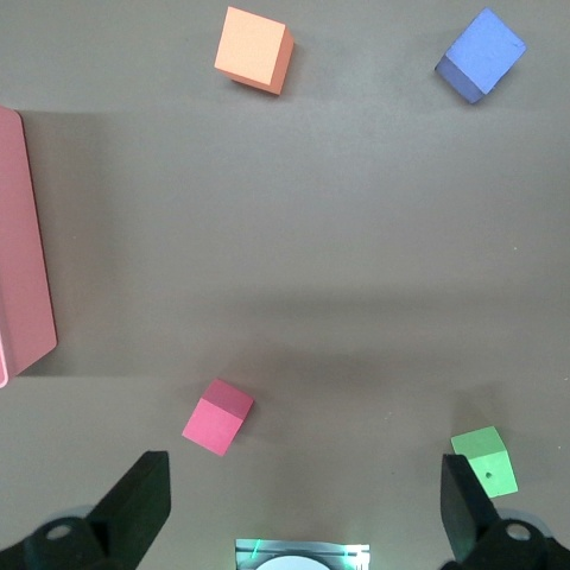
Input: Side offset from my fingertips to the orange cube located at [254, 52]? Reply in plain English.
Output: Best guess: 7.3 centimetres left.
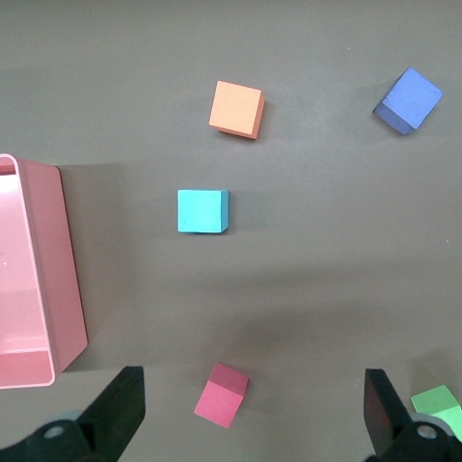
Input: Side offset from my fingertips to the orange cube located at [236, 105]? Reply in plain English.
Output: Best guess: 4.8 centimetres left.
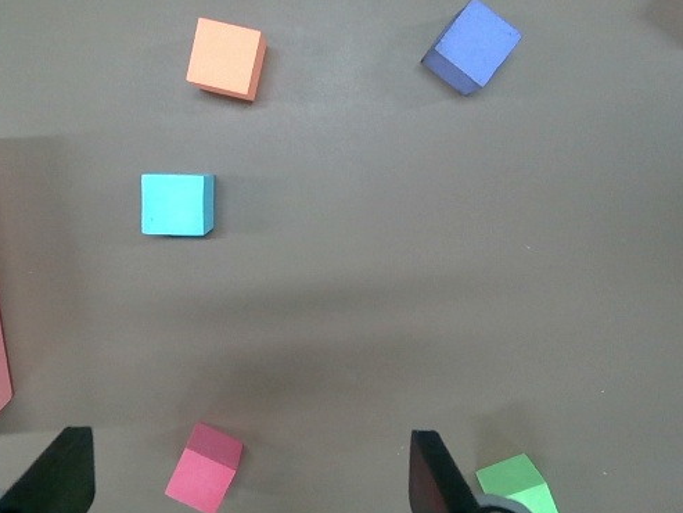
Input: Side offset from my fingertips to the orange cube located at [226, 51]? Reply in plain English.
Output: Best guess: 4.8 centimetres left.
